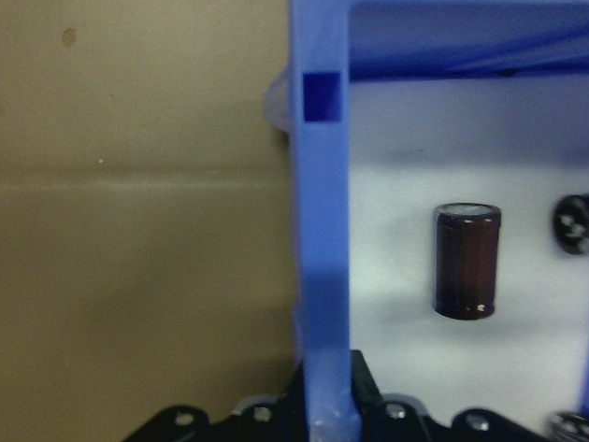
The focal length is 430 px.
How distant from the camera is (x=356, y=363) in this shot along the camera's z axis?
13.3cm

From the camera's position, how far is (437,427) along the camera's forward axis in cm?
10.4

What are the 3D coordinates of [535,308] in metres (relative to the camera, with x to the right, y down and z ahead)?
(0.119, 0.044, 0.213)

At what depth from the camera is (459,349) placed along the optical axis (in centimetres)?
21.9

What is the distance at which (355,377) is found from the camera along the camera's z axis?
0.417 ft

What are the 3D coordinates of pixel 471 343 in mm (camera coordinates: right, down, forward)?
(90, 62, 219)

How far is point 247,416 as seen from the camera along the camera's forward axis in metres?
0.110

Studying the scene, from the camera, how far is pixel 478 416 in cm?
10.6

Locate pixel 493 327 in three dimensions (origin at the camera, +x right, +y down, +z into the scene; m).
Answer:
(0.100, 0.054, 0.217)

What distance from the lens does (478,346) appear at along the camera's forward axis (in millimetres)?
219

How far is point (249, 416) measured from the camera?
0.361ft

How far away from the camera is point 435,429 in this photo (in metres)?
0.104
